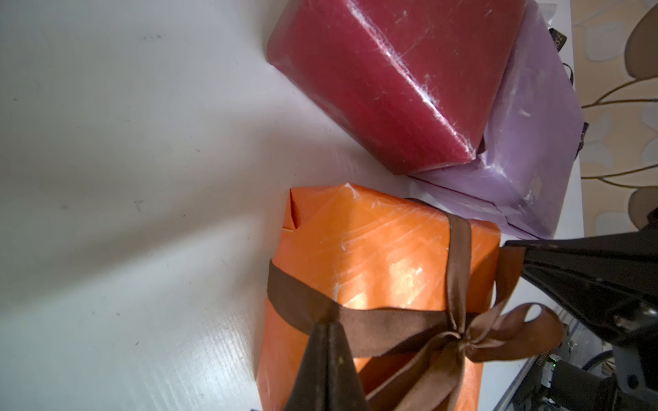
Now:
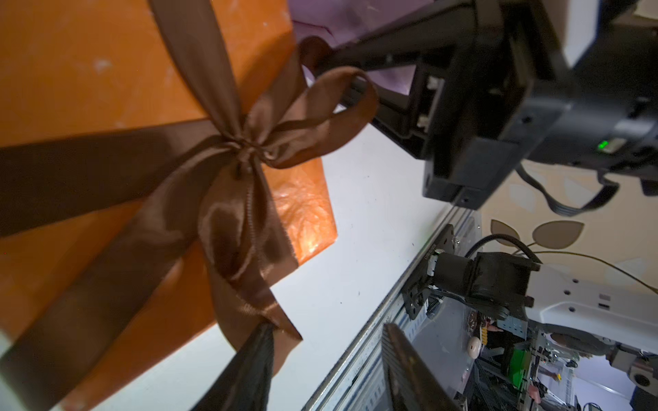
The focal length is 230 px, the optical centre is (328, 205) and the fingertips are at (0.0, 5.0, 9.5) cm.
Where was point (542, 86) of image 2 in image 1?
out of view
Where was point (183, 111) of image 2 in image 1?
[437, 303]
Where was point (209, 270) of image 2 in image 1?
out of view
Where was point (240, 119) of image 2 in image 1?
[466, 319]
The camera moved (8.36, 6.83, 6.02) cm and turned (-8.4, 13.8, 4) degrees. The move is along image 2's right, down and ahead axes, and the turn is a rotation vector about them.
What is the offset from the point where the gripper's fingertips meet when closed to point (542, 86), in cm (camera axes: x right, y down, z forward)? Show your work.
In image 1: out of view, so can't triangulate
Estimated depth ≈ 7.9 cm
Right of the camera ≈ 7.4 cm
Down from the camera ≈ -3.8 cm
Offset = (right, down, depth) − fingertips = (7.4, -3.8, 7.9) − (0.0, 5.0, 9.5) = (7.4, -8.8, -1.6) cm
Would the fingertips close on that exact spot? no
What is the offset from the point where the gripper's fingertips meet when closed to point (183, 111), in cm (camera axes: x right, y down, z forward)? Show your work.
In image 1: (437, 303)
Lens distortion: small
With the camera's turn undone = (437, 303) rotated by (8.4, -13.8, -4) degrees = (376, 254)
Shift in x = 376 − 183 = 193 px
Pixels from centre = 376 − 328 = 48 px
Depth = (focal length × move right − pixels from centre × move ahead) ÷ shift = (230 × 8.36 − 48 × 6.02) ÷ 193 = (1922.8 − 288.96) ÷ 193 = 1633.84 ÷ 193 = 8.5 cm
Right of the camera ≈ -5.3 cm
Down from the camera ≈ -3.2 cm
Offset = (right, down, depth) − fingertips = (-5.3, -3.2, 8.5) − (0.0, 5.0, 9.5) = (-5.3, -8.2, -1.0) cm
Would the fingertips close on that exact spot? no
